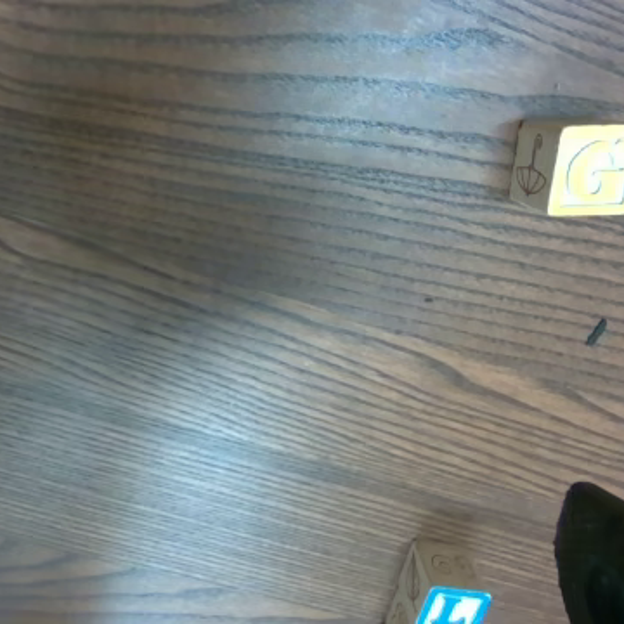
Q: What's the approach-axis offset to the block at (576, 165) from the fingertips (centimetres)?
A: Around 12.0 cm
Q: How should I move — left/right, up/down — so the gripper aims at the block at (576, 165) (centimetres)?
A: Right by 10.8 cm and up by 3.4 cm
